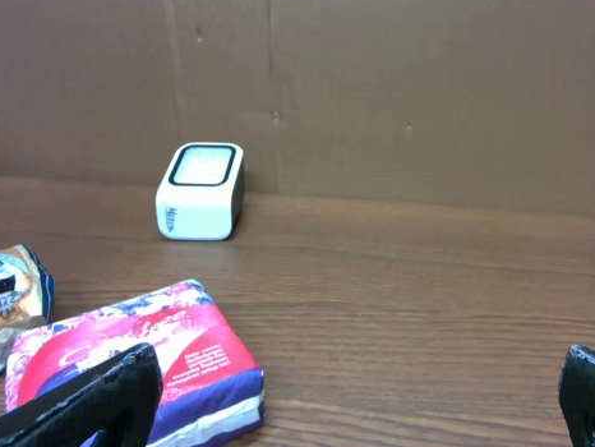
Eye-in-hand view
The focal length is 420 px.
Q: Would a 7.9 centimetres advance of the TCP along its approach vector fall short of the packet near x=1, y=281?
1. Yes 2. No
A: 1
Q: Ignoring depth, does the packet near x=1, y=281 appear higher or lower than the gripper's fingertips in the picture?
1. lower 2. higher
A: 2
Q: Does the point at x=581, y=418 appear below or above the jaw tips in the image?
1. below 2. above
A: 1
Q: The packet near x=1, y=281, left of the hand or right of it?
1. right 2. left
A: 2
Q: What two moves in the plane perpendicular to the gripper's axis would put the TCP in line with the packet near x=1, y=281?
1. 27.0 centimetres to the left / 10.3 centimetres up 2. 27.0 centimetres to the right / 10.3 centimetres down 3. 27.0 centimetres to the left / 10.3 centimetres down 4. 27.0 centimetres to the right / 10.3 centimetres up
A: 3
